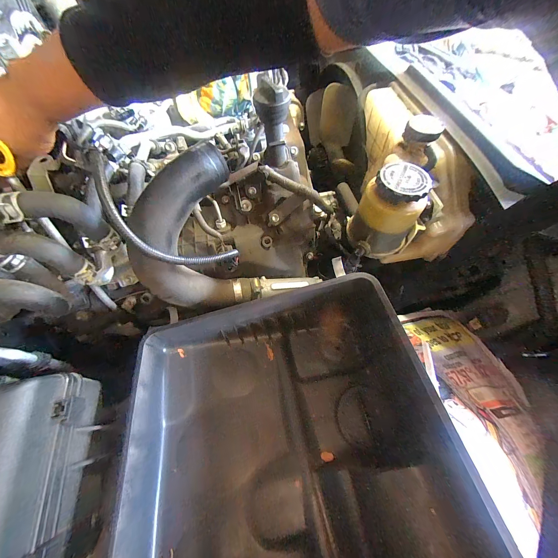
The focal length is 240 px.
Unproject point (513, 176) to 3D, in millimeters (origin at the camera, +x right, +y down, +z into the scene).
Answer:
(299, -131, 307)

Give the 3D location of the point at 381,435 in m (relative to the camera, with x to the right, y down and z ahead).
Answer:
(0.125, 0.191, 0.294)

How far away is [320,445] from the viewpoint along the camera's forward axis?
0.304 metres

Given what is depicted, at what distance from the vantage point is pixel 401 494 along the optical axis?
9.60 inches

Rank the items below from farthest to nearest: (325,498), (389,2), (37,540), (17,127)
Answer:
(17,127), (325,498), (37,540), (389,2)

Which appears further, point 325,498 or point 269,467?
point 269,467

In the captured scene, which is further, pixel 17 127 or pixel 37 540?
pixel 17 127

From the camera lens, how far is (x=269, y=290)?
1.340 feet

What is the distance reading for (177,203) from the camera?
27.1cm

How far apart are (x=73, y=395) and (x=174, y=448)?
0.409 feet

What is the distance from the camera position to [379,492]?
0.251 m

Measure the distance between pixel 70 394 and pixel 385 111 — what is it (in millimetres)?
603

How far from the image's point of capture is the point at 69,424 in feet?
0.796

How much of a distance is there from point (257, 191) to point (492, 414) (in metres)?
0.452

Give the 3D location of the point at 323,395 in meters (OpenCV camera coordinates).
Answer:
(0.063, 0.166, 0.342)

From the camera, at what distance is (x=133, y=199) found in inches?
13.13

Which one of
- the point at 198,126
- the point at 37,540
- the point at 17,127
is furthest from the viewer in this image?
the point at 198,126

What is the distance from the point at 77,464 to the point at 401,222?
0.456 meters

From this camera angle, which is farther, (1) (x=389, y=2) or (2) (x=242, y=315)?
(2) (x=242, y=315)

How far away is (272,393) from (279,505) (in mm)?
116

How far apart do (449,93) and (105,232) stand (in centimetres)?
66.5

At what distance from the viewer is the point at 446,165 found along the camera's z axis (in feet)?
1.159

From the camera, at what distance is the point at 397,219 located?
315 millimetres
